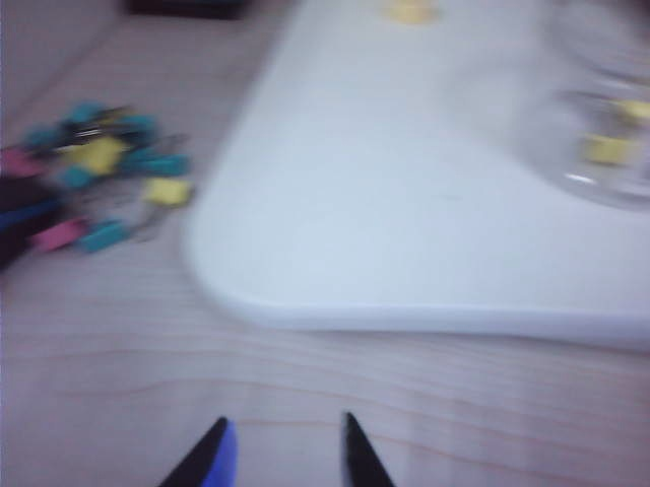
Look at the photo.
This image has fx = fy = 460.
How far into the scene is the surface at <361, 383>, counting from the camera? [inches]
About 8.4 in.

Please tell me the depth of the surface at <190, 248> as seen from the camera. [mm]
About 197 mm.

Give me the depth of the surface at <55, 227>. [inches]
About 10.7 in.

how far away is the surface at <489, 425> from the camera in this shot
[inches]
About 7.8 in.

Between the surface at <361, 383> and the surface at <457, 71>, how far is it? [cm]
About 19.9 cm.

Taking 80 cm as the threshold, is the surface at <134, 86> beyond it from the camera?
No.

